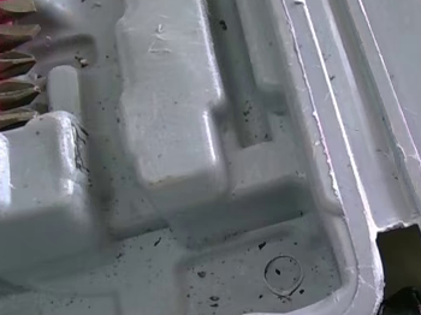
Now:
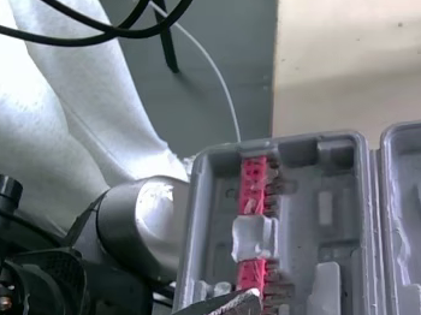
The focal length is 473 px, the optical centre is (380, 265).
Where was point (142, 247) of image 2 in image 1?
out of view
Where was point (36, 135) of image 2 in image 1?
out of view
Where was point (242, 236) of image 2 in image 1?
out of view
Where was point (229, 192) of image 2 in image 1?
out of view
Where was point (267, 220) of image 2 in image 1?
out of view
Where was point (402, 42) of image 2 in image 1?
out of view
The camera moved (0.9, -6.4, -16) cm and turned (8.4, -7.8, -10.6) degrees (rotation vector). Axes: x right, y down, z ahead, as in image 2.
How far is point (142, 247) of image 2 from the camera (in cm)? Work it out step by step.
In image 1: out of view, so can't triangulate
Estimated depth ≈ 39.6 cm
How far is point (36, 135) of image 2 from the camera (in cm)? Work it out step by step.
In image 1: out of view, so can't triangulate
Estimated depth ≈ 55.9 cm
